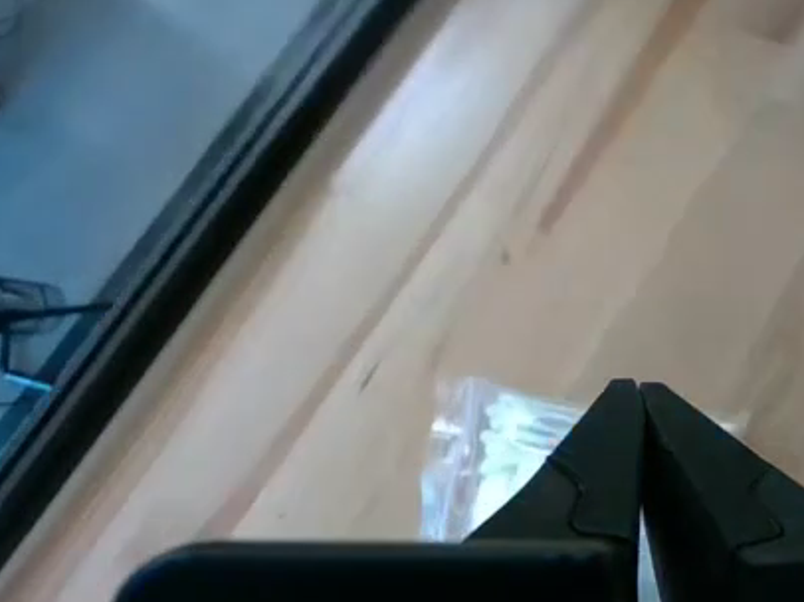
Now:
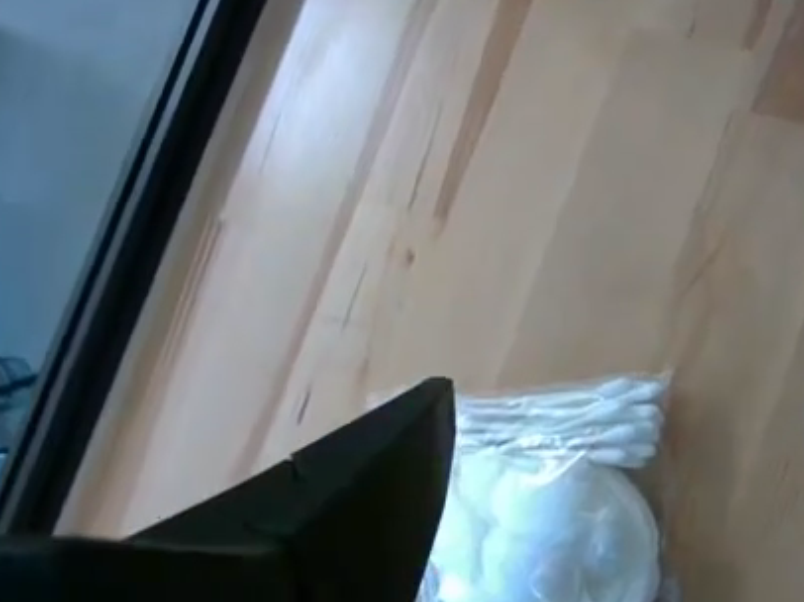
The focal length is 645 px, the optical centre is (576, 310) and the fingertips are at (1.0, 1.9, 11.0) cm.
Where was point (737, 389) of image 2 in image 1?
out of view
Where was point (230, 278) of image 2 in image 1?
[327, 241]
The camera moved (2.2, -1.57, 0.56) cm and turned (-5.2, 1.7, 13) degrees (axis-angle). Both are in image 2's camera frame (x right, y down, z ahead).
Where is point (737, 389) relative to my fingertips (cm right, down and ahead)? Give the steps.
Match in image 1: out of view, so can't triangulate
Estimated depth ≈ 19.9 cm
Right of the camera = (x − centre x) × depth / focal length = (737 − 576) × 19.9 / 645 = 5.0 cm
Down from the camera = (y − centre y) × depth / focal length = (389 − 310) × 19.9 / 645 = 2.4 cm
Offset = (right, down, depth) − fingertips = (5.0, 2.4, 19.9) − (1.0, 1.9, 11.0) = (4.0, 0.5, 8.9) cm
Between the fingers? no
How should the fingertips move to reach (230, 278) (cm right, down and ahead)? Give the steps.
Match in image 1: (327, 241)
Lens distortion: small
With the camera's turn undone = (327, 241) rotated by (5.2, -1.7, -13) degrees = (286, 242)
Disparity in x = 286 − 230 = 56 px
Pixels from centre = 286 − 576 = -290 px
Depth = (focal length × move right − pixels from centre × move ahead) / disparity = (645 × 2.2 − (-290) × 0.56) / 56 = (1419 − (-162.4)) / 56 = 1581.4 / 56 = 28.2 cm
Right of the camera ≈ -15.3 cm
Down from the camera ≈ -1.4 cm
Offset = (right, down, depth) − fingertips = (-15.3, -1.4, 28.2) − (1.0, 1.9, 11.0) = (-16.3, -3.3, 17.2) cm
Between the fingers? no
